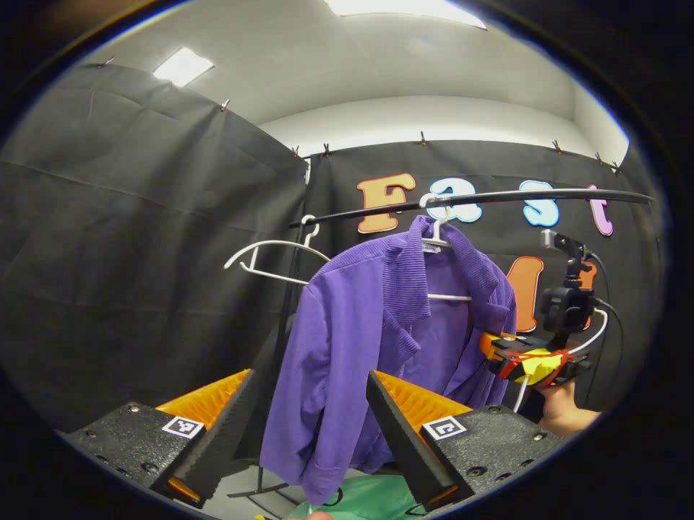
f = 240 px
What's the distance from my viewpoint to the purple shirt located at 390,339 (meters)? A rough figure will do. 0.30 meters
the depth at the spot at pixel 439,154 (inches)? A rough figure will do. 36 inches
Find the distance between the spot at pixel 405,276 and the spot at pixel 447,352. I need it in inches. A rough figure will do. 7 inches
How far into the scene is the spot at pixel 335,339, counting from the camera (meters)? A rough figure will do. 0.29 meters
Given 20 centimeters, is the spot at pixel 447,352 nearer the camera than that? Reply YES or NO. NO
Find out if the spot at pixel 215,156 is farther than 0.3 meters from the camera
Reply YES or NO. YES
